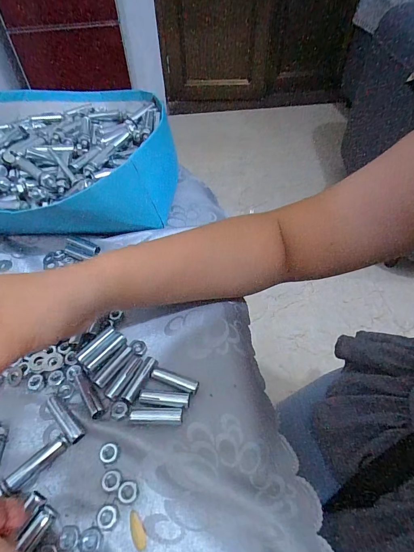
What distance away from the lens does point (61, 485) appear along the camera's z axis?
0.720ft

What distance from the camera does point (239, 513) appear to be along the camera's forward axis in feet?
0.675

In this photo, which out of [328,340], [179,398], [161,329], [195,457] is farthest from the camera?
[328,340]

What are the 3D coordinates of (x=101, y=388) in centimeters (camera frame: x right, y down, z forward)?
(-8.4, 8.9, 25.2)

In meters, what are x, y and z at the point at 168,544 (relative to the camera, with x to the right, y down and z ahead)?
(-0.024, 0.167, 0.198)

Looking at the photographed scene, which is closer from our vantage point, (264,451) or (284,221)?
(264,451)

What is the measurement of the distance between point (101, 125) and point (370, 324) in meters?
1.128

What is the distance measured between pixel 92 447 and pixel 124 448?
2.4 cm

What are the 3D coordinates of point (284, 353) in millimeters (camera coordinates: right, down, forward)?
(267, 269, 1103)

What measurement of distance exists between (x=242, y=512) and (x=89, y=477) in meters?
0.107

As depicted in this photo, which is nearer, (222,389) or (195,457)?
(195,457)

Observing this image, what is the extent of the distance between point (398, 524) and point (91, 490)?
31.5 centimetres

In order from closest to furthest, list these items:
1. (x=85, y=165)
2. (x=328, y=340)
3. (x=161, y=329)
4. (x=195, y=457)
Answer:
(x=195, y=457) → (x=161, y=329) → (x=85, y=165) → (x=328, y=340)

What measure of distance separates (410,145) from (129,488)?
0.337 metres

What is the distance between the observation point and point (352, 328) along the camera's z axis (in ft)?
3.851

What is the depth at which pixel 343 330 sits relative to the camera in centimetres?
117.0

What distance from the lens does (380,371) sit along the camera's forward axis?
1.336ft

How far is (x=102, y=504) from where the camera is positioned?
212 millimetres

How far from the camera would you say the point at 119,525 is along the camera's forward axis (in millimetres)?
204

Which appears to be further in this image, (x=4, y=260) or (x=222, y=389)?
(x=4, y=260)

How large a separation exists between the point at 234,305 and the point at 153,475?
164 millimetres

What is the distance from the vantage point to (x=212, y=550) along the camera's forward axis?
0.196 meters

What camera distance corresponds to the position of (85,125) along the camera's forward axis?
0.396 meters
